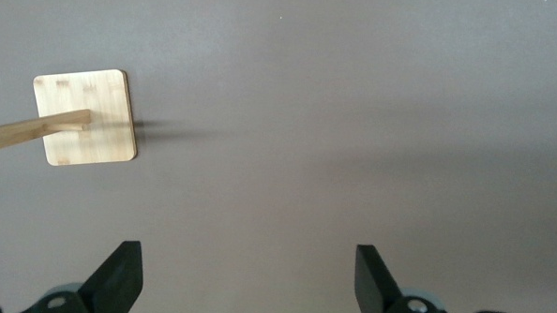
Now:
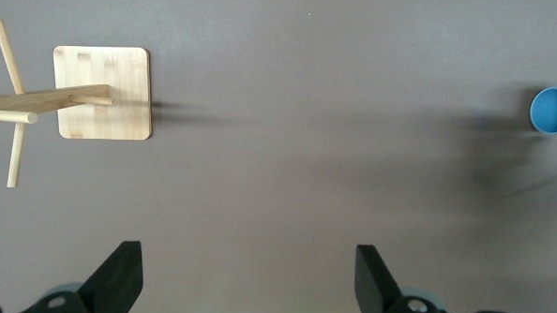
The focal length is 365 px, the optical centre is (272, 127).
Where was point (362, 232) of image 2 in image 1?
[360, 235]
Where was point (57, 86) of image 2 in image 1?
[40, 115]
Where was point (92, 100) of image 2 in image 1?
[65, 127]
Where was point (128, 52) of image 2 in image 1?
[105, 74]
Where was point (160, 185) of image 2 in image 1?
[151, 203]
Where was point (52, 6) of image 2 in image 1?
[27, 37]
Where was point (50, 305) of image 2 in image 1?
on the gripper
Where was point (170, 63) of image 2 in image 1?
[147, 81]
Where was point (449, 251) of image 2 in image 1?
[454, 247]
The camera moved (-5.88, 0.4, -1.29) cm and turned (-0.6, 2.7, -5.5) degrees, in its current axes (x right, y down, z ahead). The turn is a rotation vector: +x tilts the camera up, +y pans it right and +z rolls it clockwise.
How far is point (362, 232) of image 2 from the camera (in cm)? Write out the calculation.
Match in image 1: (360, 235)
Lens distortion: small
Corrected for the turn = (360, 235) rotated by (0.6, -2.7, 5.5) degrees = (331, 237)
Disparity in x = 331 - 362 = -31 px
Pixels from centre = 331 - 272 = 59 px
Depth = (focal length × move right - pixels from centre × move ahead) / disparity = (365 × (-5.88) - 59 × (-1.29)) / (-31) = (-2146.2 - (-76.11)) / (-31) = -2070.09 / (-31) = 66.8 cm
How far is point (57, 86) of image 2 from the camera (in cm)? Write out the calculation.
Match in image 1: (40, 115)
Lens distortion: small
Corrected for the turn = (40, 115) rotated by (0.6, -2.7, 5.5) degrees = (17, 87)
Disparity in x = 17 - 57 = -40 px
Pixels from centre = 17 - 272 = -255 px
Depth = (focal length × move right - pixels from centre × move ahead) / disparity = (365 × (-5.88) - (-255) × (-1.29)) / (-40) = (-2146.2 - 328.95) / (-40) = -2475.15 / (-40) = 61.9 cm
